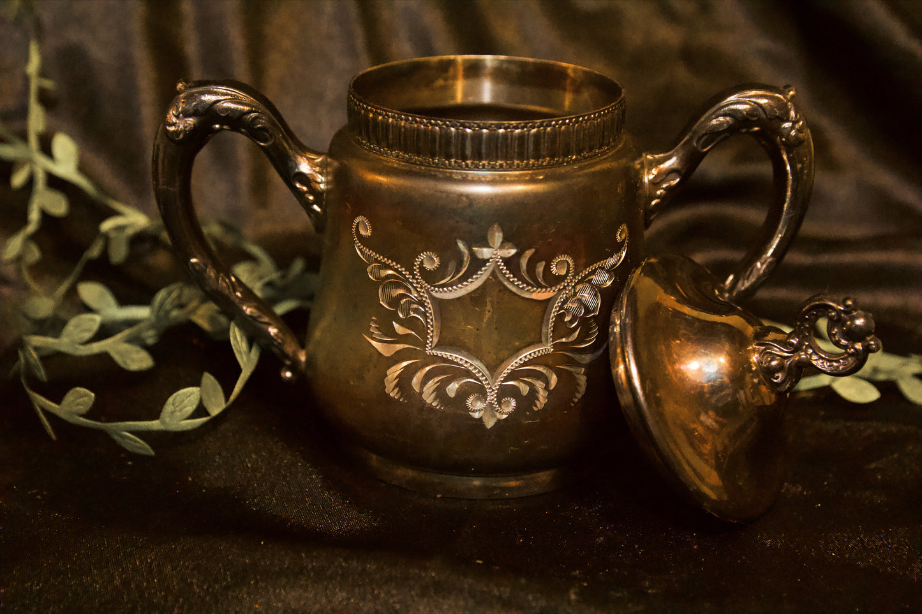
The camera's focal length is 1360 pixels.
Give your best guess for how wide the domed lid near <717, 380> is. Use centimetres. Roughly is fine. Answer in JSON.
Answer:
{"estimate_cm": 8}
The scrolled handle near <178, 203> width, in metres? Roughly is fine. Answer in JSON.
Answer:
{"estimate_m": 0.05}
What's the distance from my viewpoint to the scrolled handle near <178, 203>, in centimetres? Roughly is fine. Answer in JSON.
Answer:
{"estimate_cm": 42}
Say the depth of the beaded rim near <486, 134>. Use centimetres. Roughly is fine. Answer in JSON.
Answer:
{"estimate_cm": 38}
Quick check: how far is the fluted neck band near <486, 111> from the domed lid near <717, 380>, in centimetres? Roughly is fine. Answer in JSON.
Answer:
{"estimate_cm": 12}
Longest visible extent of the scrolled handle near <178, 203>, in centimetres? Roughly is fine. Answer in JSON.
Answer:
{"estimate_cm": 9}
